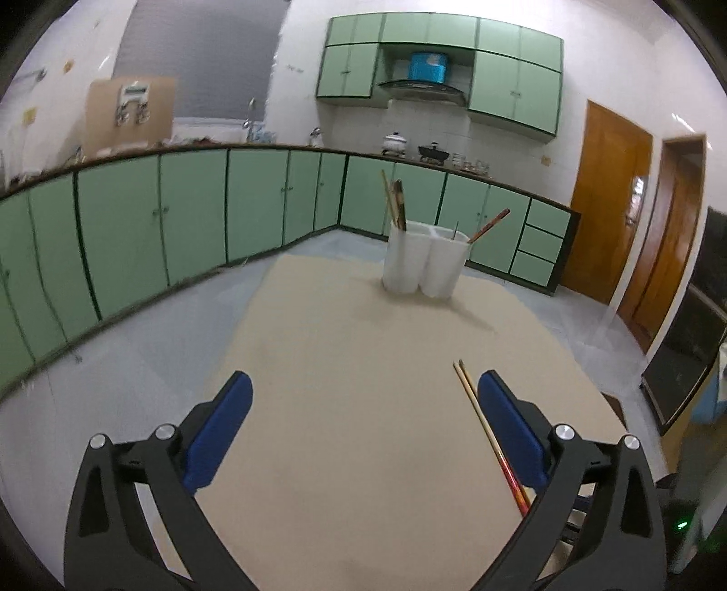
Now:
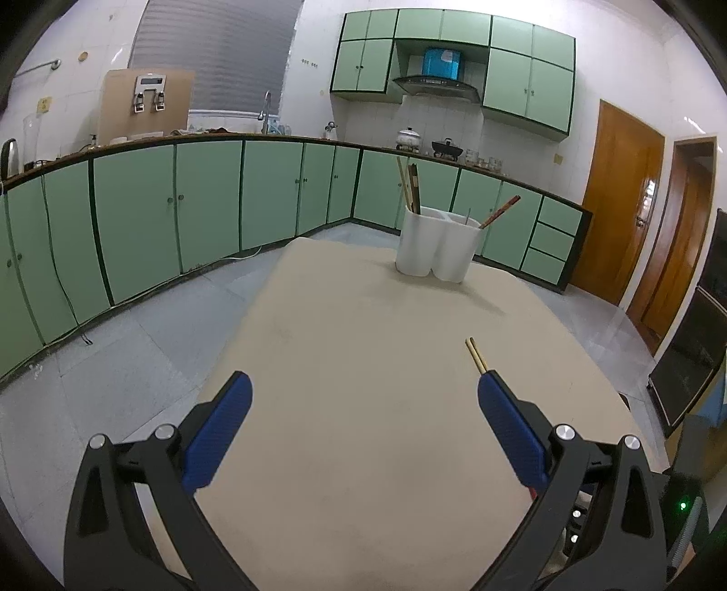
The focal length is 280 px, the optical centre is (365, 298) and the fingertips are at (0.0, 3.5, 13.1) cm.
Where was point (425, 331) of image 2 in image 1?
[413, 353]
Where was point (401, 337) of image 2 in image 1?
[389, 360]
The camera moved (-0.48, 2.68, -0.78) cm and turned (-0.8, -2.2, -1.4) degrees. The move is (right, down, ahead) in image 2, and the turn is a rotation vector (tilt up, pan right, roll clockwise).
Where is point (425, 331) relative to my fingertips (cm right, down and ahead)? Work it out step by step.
Match in image 1: (413, 353)
Lens distortion: small
With the camera's turn undone = (413, 353) rotated by (0.8, 2.2, 1.4) degrees = (423, 351)
Disparity in y = 351 - 331 = 20 px
Pixels from centre = 351 - 298 = 53 px
Depth = (focal length · move down - pixels from centre · move ahead) / disparity = (280 · 2.68 - 53 · (-0.78)) / 20 = (750.4 - (-41.34)) / 20 = 791.74 / 20 = 39.6 cm
Right of the camera ≈ 8.6 cm
Down from the camera ≈ 4.8 cm
From the fingertips = (right, down, depth) - fingertips = (8.6, 4.8, 39.6) - (0.0, 3.5, 13.1) = (8.6, 1.3, 26.5) cm
Between the fingers? no
